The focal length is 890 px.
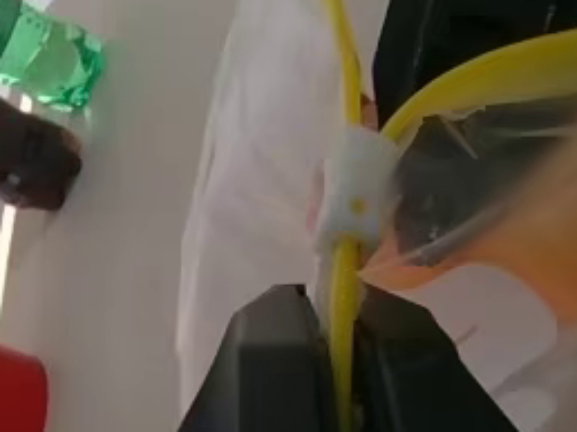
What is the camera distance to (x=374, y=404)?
0.239 ft

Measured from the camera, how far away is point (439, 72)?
4.32 inches

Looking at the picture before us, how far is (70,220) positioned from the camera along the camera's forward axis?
517mm

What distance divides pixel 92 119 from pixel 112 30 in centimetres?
8.0

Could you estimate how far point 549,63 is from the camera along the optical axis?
103 millimetres

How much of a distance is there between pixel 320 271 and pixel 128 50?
48.7 cm

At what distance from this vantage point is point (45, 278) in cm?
51.4

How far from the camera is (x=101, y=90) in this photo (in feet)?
1.849

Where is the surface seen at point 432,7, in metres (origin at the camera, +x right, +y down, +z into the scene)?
(0.018, -0.026, 0.110)

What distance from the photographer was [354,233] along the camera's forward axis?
9.1 cm

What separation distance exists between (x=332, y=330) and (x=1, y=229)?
0.595 metres

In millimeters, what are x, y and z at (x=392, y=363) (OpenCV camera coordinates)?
(9, 13, 76)

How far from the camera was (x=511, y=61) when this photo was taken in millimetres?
102

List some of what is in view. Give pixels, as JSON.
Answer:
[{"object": "clear plastic bag", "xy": [271, 72]}]

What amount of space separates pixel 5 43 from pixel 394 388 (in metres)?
0.516
